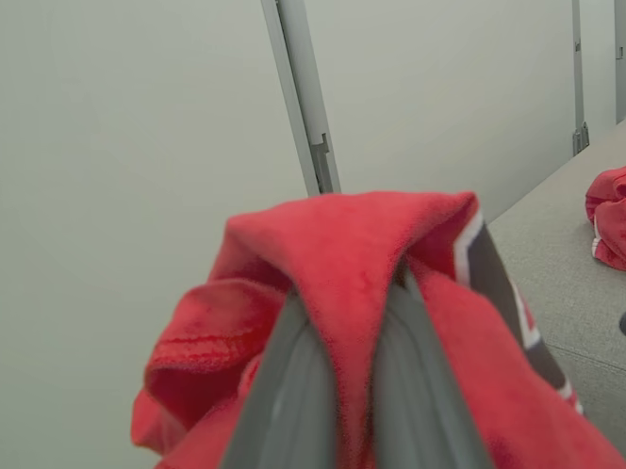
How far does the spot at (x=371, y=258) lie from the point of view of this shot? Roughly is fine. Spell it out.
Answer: eight centimetres
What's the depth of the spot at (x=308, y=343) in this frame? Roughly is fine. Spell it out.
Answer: seven centimetres
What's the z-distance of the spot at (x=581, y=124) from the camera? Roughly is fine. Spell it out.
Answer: one hundred forty-six centimetres
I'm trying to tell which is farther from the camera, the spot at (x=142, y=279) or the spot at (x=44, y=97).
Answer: the spot at (x=142, y=279)
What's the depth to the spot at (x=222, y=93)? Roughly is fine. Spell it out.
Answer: sixty-four centimetres
